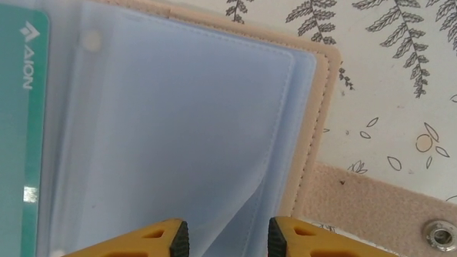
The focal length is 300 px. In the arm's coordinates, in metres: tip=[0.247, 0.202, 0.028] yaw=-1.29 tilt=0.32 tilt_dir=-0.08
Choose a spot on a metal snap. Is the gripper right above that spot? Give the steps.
Metal snap: at (441, 235)
Where the gripper would land: (224, 212)
Error right in the picture ≈ 0.091 m
Error up in the picture ≈ -0.018 m
Picture right, in the arm's axes = (cos(yaw), sin(yaw)) = (cos(-1.29), sin(-1.29)) = (0.277, -0.961)
Picture up, in the arm's axes = (-sin(yaw), cos(yaw)) = (0.961, 0.277)
Move = error right · picture right + error up · picture up = 0.091 · (0.277, -0.961) + (-0.018) · (0.961, 0.277) = (0.008, -0.092) m
Goal = tip + move = (0.247, 0.202) + (0.008, -0.092) = (0.255, 0.110) m
Length of the move = √(0.008² + (-0.092)²) = 0.092 m
Lined up (within 0.02 m)? 0.092 ≥ 0.02, so no
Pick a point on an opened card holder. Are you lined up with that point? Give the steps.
Opened card holder: at (210, 116)
Where the gripper would land: (224, 212)
Error right in the picture ≈ -0.005 m
Error up in the picture ≈ 0.035 m
Picture right, in the arm's axes = (cos(yaw), sin(yaw)) = (cos(-1.29), sin(-1.29)) = (0.277, -0.961)
Picture up, in the arm's axes = (-sin(yaw), cos(yaw)) = (0.961, 0.277)
Move = error right · picture right + error up · picture up = -0.005 · (0.277, -0.961) + 0.035 · (0.961, 0.277) = (0.032, 0.015) m
Goal = tip + move = (0.247, 0.202) + (0.032, 0.015) = (0.279, 0.217) m
Length of the move = √(0.032² + 0.015²) = 0.035 m
Lined up (within 0.02 m)? 0.035 ≥ 0.02, so no
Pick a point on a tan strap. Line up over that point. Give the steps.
Tan strap: at (381, 218)
Where the gripper would land: (224, 212)
Error right in the picture ≈ 0.063 m
Error up in the picture ≈ -0.009 m
Picture right, in the arm's axes = (cos(yaw), sin(yaw)) = (cos(-1.29), sin(-1.29)) = (0.277, -0.961)
Picture up, in the arm's axes = (-sin(yaw), cos(yaw)) = (0.961, 0.277)
Move = error right · picture right + error up · picture up = 0.063 · (0.277, -0.961) + (-0.009) · (0.961, 0.277) = (0.009, -0.063) m
Goal = tip + move = (0.247, 0.202) + (0.009, -0.063) = (0.256, 0.139) m
Length of the move = √(0.009² + (-0.063)²) = 0.064 m
Lined up before moving (within 0.02 m)? 0.064 ≥ 0.02, so no
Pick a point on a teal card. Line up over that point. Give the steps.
Teal card: at (11, 139)
Where the gripper would land: (224, 212)
Error right in the picture ≈ -0.064 m
Error up in the picture ≈ 0.030 m
Picture right, in the arm's axes = (cos(yaw), sin(yaw)) = (cos(-1.29), sin(-1.29)) = (0.277, -0.961)
Picture up, in the arm's axes = (-sin(yaw), cos(yaw)) = (0.961, 0.277)
Move = error right · picture right + error up · picture up = -0.064 · (0.277, -0.961) + 0.030 · (0.961, 0.277) = (0.011, 0.070) m
Goal = tip + move = (0.247, 0.202) + (0.011, 0.070) = (0.258, 0.272) m
Length of the move = √(0.011² + 0.070²) = 0.071 m
Lined up before moving (within 0.02 m)? 0.071 ≥ 0.02, so no
